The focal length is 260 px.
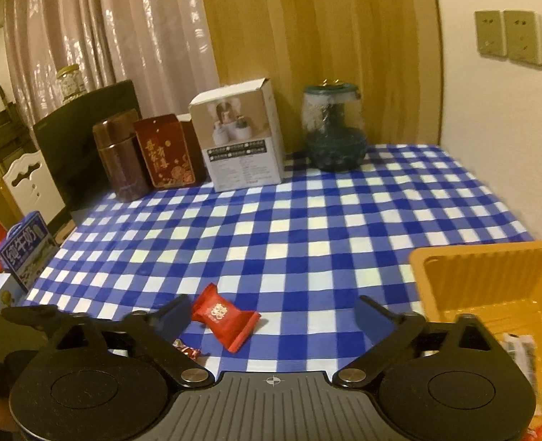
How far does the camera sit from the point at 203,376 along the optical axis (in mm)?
55

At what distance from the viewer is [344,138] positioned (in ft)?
1.486

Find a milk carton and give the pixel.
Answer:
(24, 251)

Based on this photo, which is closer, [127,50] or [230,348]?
[230,348]

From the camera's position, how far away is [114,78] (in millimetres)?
1213

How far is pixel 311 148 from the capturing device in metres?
0.489

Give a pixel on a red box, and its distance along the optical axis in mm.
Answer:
[166,152], 502 mm

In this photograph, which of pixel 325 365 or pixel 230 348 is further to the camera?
pixel 230 348

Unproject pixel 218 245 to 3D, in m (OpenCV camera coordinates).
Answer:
(-0.074, 0.035, 0.375)

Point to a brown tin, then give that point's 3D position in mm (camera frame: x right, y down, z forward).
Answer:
[121, 157], at (-315, -136, 498)

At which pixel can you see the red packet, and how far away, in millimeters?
(225,317), 244 millimeters

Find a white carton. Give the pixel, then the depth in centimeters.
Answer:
(243, 139), 44.8 centimeters

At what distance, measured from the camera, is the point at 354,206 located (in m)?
0.397

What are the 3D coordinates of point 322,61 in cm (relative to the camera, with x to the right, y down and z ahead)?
(10.4, -32.7, 47.7)

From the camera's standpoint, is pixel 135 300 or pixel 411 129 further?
pixel 411 129

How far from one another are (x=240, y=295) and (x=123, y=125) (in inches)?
17.27

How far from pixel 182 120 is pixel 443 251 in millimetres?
479

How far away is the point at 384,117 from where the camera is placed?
0.535 meters

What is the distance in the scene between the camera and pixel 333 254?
322 millimetres

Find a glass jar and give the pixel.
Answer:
(333, 129)

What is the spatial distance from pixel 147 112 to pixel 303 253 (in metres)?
1.458

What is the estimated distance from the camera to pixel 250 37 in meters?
0.456

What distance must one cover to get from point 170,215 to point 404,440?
48.4 centimetres
